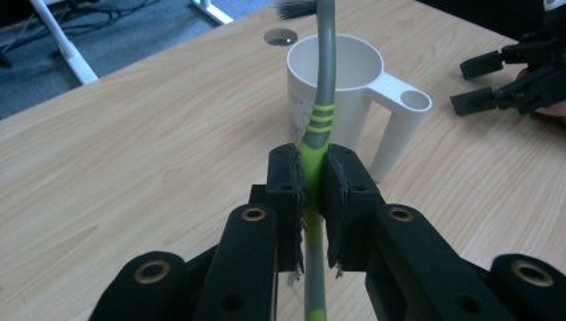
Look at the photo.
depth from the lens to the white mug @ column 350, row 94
21.1 centimeters.

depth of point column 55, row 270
22.4 centimeters.

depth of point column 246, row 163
28.7 centimeters.

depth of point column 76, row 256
23.2 centimeters.

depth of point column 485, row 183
27.5 centimeters.

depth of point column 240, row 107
33.5 centimeters.

